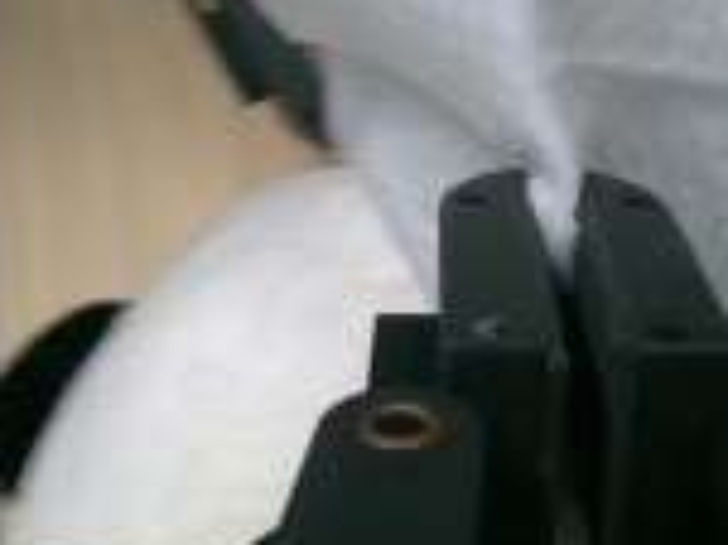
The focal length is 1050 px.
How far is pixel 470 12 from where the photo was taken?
0.315 feet

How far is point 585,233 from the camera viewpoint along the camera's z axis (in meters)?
0.091

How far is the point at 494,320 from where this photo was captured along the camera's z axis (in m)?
0.077

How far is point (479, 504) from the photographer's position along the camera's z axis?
6.3 cm

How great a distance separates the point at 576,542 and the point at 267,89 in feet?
0.377

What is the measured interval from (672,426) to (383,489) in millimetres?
23

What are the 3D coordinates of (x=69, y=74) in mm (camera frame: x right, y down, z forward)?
(-88, -60, 320)

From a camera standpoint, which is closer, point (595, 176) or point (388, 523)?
point (388, 523)

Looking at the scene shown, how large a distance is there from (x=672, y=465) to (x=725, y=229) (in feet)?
0.126

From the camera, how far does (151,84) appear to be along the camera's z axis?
312 mm

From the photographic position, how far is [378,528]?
0.060 meters

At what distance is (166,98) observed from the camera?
1.011ft

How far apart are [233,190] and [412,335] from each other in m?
0.206

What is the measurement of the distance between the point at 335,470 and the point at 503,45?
4.7cm

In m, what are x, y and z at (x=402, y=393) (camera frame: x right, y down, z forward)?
(0.003, 0.008, 0.072)

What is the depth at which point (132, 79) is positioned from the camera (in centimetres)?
31.5

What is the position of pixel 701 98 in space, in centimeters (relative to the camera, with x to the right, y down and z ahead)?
(3.3, -1.7, 10.1)

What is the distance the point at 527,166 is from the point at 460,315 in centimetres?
3.4

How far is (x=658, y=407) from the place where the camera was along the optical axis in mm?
73
